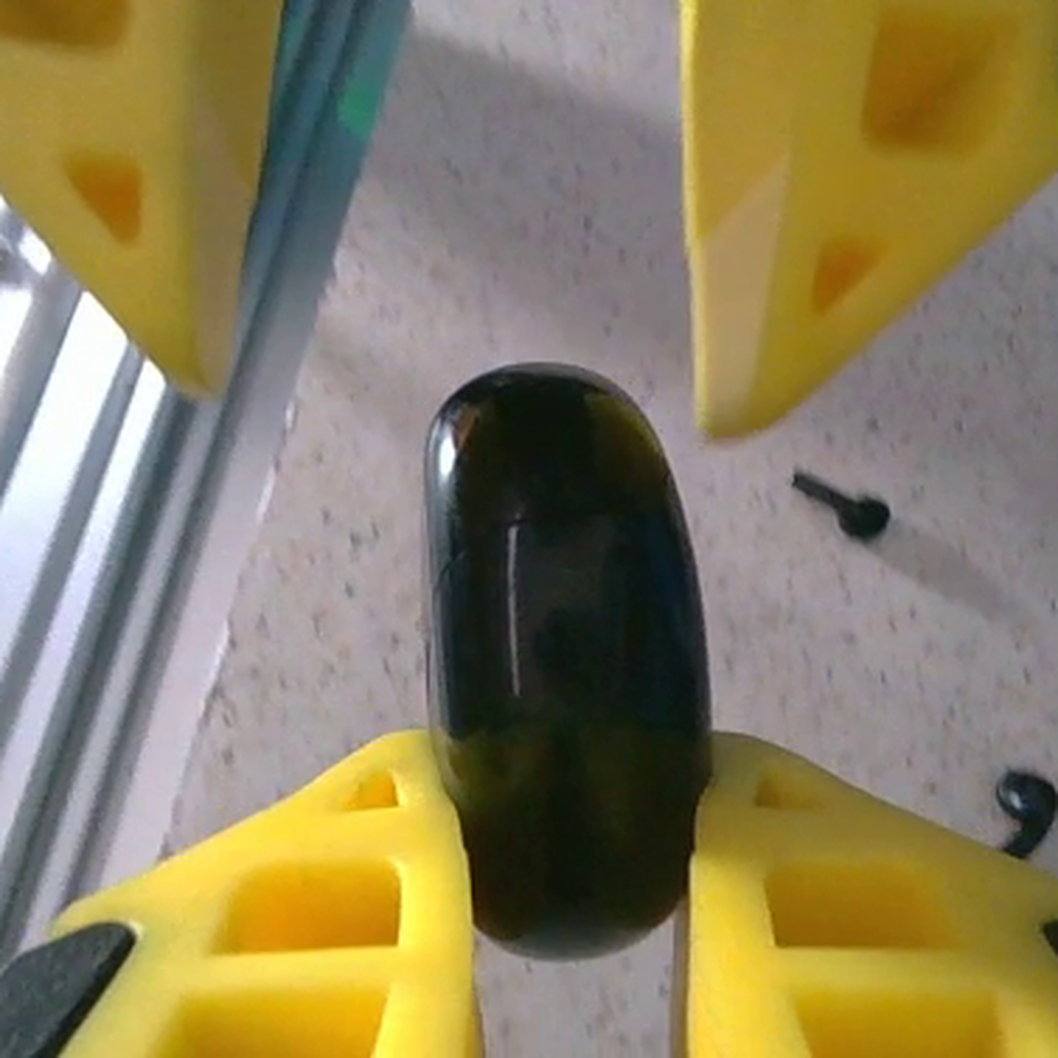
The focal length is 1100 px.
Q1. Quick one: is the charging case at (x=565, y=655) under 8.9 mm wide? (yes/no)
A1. no

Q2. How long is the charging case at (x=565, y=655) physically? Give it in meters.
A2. ~0.045 m

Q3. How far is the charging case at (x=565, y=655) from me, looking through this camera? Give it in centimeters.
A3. ~7.7 cm

